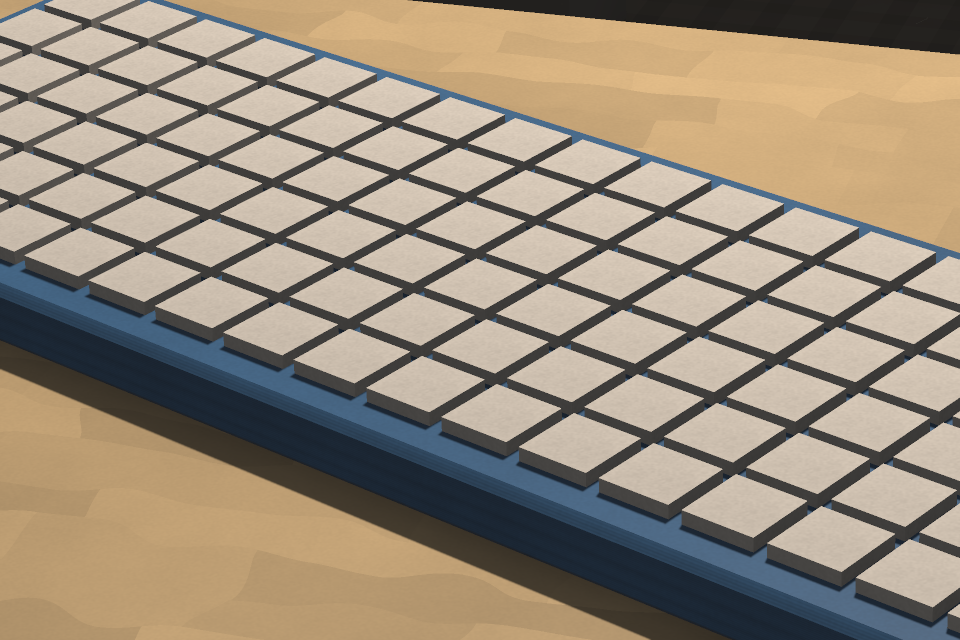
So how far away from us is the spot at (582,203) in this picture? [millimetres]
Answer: 778
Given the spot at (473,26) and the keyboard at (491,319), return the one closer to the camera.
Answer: keyboard at (491,319)
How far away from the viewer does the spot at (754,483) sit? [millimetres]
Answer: 672
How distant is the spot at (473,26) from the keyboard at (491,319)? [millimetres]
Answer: 182
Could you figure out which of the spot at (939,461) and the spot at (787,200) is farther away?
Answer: spot at (787,200)
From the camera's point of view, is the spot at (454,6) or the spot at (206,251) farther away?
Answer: spot at (454,6)
